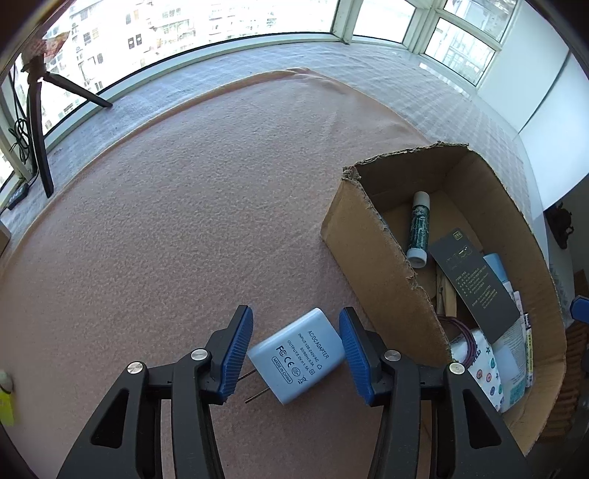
How far into the scene is the surface at (381, 207), counting from the camera in centimetres? Leave out the unit.
16.4
How far into the scene is the surface at (397, 171), counting from the camera in centimetres? Leave out the unit.
13.4
How far into the scene is the surface at (286, 259), counting from the camera in centimetres? Leave out the unit.
15.2
